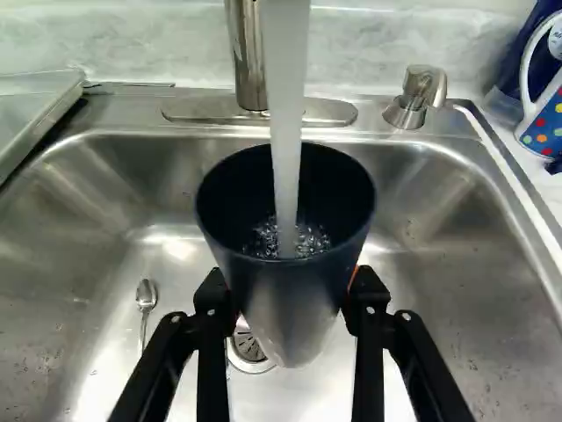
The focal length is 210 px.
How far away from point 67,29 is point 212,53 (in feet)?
0.66

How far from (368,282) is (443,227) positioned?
228 millimetres

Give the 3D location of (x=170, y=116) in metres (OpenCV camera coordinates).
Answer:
(-0.155, -0.136, 0.273)

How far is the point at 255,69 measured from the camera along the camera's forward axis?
218mm

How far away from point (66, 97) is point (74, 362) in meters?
0.36

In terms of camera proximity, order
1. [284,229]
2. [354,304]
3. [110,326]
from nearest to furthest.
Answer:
[284,229], [354,304], [110,326]

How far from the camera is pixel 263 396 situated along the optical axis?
29.7 centimetres

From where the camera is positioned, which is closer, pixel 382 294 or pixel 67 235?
pixel 382 294

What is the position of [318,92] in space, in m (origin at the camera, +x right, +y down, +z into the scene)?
(0.044, -0.190, 0.312)

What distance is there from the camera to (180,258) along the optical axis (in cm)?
38.7

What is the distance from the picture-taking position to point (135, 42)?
28.6 cm

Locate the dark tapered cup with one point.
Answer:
(278, 286)

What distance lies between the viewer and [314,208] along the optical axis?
130 millimetres

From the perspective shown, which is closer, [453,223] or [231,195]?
[231,195]

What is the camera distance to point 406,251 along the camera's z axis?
0.35 metres

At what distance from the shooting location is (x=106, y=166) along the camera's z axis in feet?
0.97

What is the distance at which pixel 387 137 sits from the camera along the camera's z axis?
0.26 m

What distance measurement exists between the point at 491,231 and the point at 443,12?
0.917 ft
